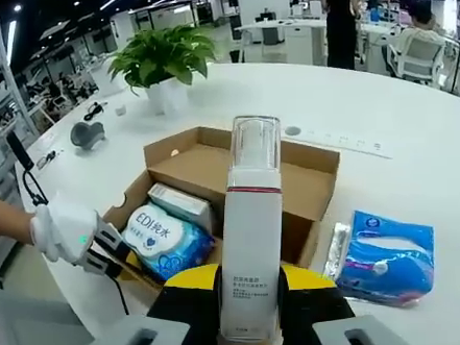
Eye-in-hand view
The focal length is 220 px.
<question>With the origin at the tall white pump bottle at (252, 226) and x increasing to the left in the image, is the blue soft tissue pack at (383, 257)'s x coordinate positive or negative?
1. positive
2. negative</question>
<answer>2</answer>
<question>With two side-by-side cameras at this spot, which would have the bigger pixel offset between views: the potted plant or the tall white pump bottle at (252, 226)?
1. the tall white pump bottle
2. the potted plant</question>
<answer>1</answer>
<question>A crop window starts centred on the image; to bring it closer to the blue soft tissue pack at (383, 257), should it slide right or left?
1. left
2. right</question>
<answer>2</answer>
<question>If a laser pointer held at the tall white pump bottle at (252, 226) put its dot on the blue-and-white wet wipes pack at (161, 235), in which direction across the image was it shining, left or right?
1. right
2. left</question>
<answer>2</answer>
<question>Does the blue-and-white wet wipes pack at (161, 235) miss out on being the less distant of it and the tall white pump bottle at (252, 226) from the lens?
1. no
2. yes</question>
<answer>2</answer>
